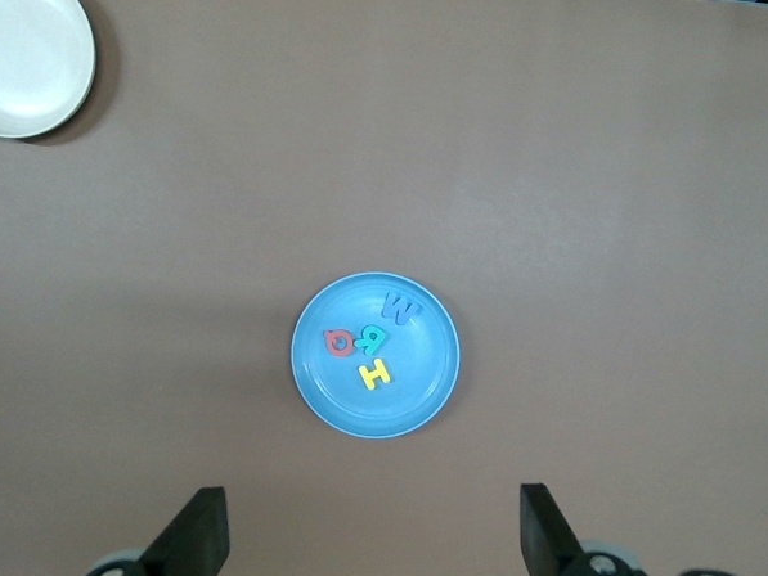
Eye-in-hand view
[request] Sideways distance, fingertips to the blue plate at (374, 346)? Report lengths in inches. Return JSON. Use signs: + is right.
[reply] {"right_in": -1.0}
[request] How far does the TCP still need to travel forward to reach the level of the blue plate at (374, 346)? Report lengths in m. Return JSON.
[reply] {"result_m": 0.435}
